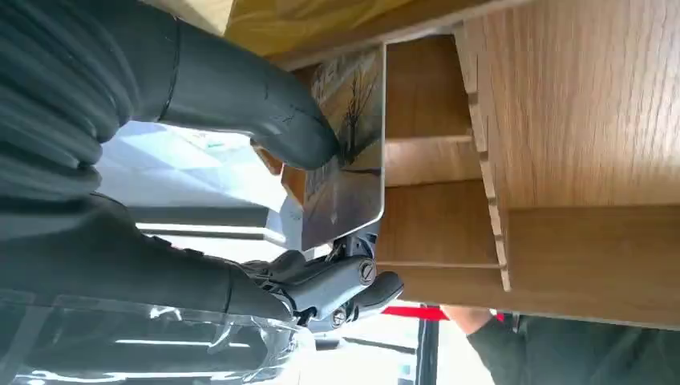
which is deeper the spot at (520, 267) or the spot at (605, 43)
Answer: The spot at (520, 267).
Say whether the spot at (403, 161) sits closer to the lens than the spot at (573, 96) does.
Answer: No.
Could you check which is nearer to the camera, the spot at (576, 106) or the spot at (430, 119)?
Answer: The spot at (430, 119).
What's the distance between the spot at (605, 43) and the spot at (430, 119)?
Answer: 7.5 cm.
Has the spot at (419, 97) got more than 6 cm of space between it and the camera?
Answer: Yes.
If I drew a straight line from the spot at (576, 106) to the spot at (419, 97), how long would it be?
Answer: 7.9 cm.
